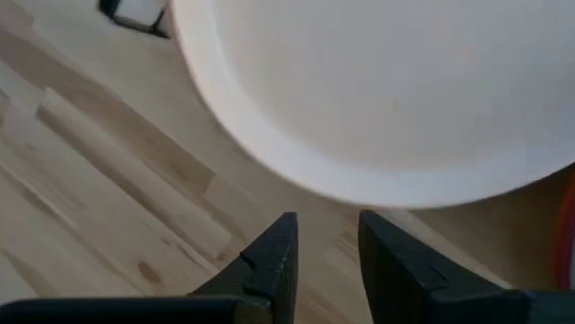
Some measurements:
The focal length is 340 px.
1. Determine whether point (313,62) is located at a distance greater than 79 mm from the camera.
yes
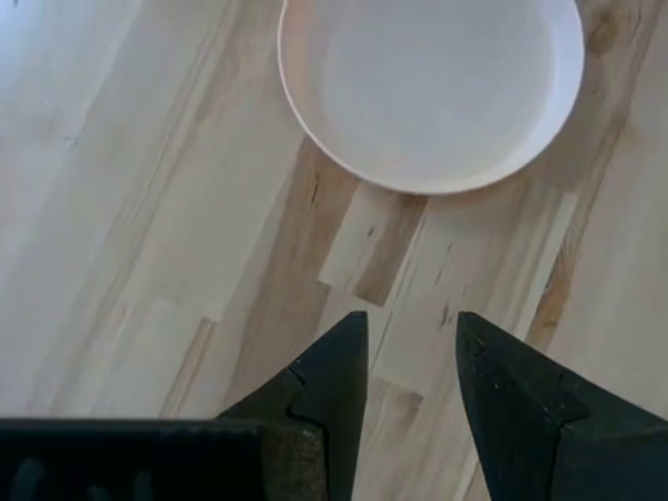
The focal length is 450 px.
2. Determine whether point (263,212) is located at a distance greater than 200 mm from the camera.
yes
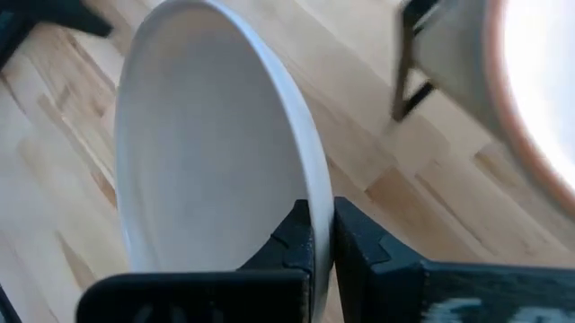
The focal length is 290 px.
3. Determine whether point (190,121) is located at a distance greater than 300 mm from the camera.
no
